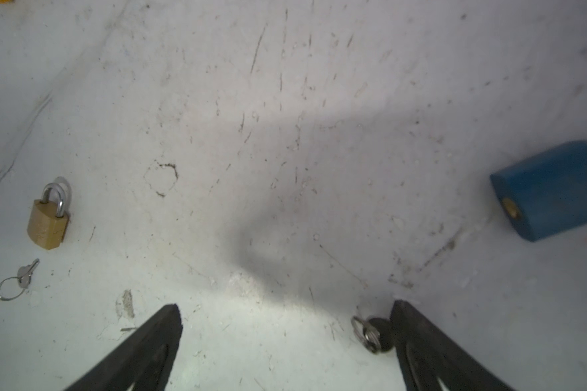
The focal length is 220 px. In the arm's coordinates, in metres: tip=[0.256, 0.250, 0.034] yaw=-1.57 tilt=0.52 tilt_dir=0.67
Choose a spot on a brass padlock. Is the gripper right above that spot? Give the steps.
Brass padlock: pixel (49, 216)
Spot straight below the gripper: (293, 290)
Offset right in the image ≈ -0.166 m
Offset up in the image ≈ 0.028 m
Image right, in the arm's axes = (cos(yaw), sin(yaw)) = (cos(-1.57), sin(-1.57)) = (0.001, -1.000)
Image up, in the arm's axes = (-sin(yaw), cos(yaw)) = (1.000, 0.001)
Move = offset right × image right + offset up × image up = -0.166 × (0.001, -1.000) + 0.028 × (1.000, 0.001) = (0.028, 0.166) m
New position = tip + move = (0.256, 0.250) + (0.028, 0.166) = (0.284, 0.416) m
Distance to move = √(0.028² + 0.166²) = 0.168 m
Lined up (within 0.02 m)? 0.168 ≥ 0.02, so no
